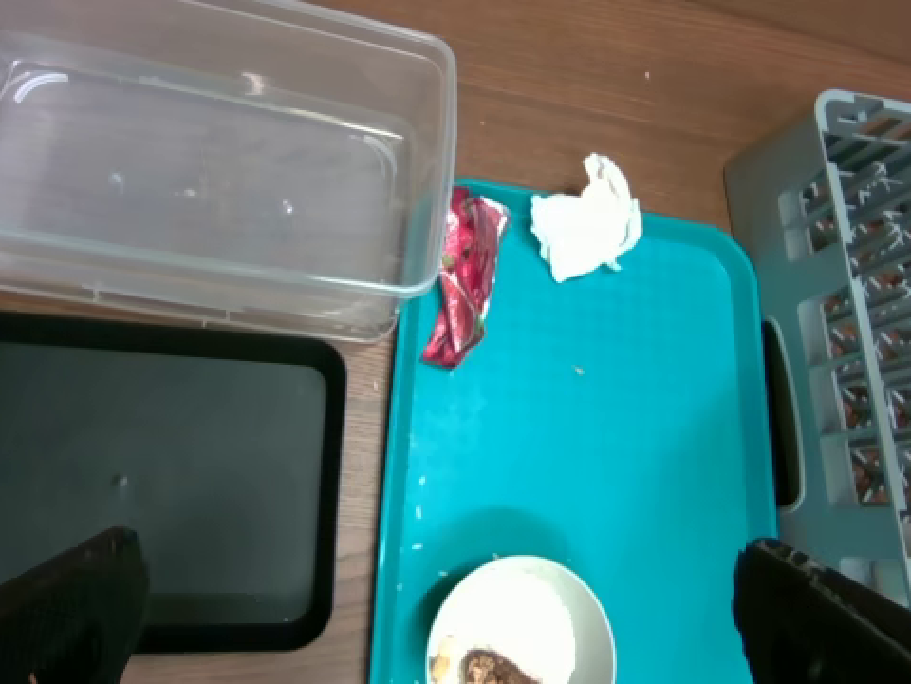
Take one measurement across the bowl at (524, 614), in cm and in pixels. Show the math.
Physical size ≈ 11.0 cm
Edges: (435, 620), (608, 620)
Size in the image = 608 − 435 = 173 px
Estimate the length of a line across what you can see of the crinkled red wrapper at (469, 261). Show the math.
Physical size ≈ 13.0 cm
Edges: (451, 368), (481, 198)
Size in the image = √((481 − 451)² + (368 − 198)²) = 173 px
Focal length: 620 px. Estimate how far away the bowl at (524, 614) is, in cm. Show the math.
Depth = focal length × physical size / size in the image = 620 × 11.0 / 173 = 39.4 cm
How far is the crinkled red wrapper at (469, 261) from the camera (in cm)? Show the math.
Depth = focal length × physical size / size in the image = 620 × 13.0 / 173 = 46.6 cm
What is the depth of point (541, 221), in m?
0.473
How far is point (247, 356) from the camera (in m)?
0.417
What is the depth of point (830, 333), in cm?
45.6
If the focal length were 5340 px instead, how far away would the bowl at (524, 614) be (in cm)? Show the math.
Depth = focal length × physical size / size in the image = 5340 × 11.0 / 173 = 339.5 cm
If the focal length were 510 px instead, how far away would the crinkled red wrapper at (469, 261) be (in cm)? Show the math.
Depth = focal length × physical size / size in the image = 510 × 13.0 / 173 = 38.3 cm
